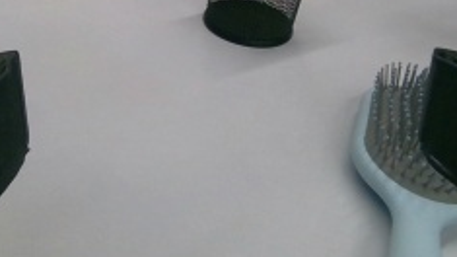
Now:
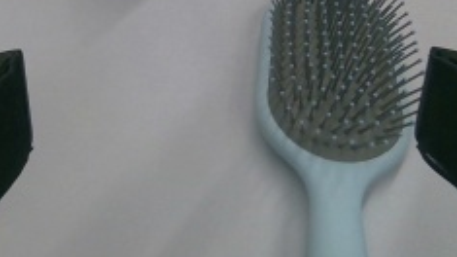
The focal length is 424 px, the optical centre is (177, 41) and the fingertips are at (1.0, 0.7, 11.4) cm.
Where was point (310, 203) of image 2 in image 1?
[393, 222]
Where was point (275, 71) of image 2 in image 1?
[372, 124]
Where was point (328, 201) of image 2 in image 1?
[411, 220]
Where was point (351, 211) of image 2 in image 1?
[429, 234]
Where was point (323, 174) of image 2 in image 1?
[408, 200]
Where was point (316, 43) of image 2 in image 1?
[408, 116]
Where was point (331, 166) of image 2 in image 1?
[415, 198]
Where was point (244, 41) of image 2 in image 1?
[342, 112]
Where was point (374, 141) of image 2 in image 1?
[454, 192]
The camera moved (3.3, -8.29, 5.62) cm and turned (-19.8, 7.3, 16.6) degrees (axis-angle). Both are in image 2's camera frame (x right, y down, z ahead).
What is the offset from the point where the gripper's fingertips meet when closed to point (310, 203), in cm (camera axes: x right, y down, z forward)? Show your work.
Same point in image 1: (393, 222)
Lens distortion: small
Corrected for the turn = (393, 222) rotated by (19.8, -7.3, -16.6) degrees = (337, 9)
Parallax in y = 9 - 203 = -194 px
Pixels from centre = 9 - 41 = -32 px
Depth = (focal length * move down - pixels from centre * move ahead) / parallax = (424 * (-8.29) - (-32) * 5.62) / (-194) = (-3514.96 - (-179.84)) / (-194) = -3335.12 / (-194) = 17.2 cm
Right of the camera = (x - centre x) * depth / focal length = (310 - 177) * 17.2 / 424 = 5.4 cm
Down from the camera = (y - centre y) * depth / focal length = (203 - 41) * 17.2 / 424 = 6.6 cm
Offset = (right, down, depth) - fingertips = (5.4, 6.6, 17.2) - (1.0, 0.7, 11.4) = (4.4, 5.9, 5.8) cm
Between the fingers? no
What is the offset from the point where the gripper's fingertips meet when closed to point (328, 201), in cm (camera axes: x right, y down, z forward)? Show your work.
Same point in image 1: (411, 220)
Lens distortion: small
Corrected for the turn = (411, 220) rotated by (19.8, -7.3, -16.6) degrees = (351, 3)
Parallax in y = 3 - 201 = -198 px
Pixels from centre = 3 - 41 = -38 px
Depth = (focal length * move down - pixels from centre * move ahead) / parallax = (424 * (-8.29) - (-38) * 5.62) / (-198) = (-3514.96 - (-213.56)) / (-198) = -3301.4 / (-198) = 16.7 cm
Right of the camera = (x - centre x) * depth / focal length = (328 - 177) * 16.7 / 424 = 5.9 cm
Down from the camera = (y - centre y) * depth / focal length = (201 - 41) * 16.7 / 424 = 6.3 cm
Offset = (right, down, depth) - fingertips = (5.9, 6.3, 16.7) - (1.0, 0.7, 11.4) = (4.9, 5.6, 5.3) cm
Between the fingers? no
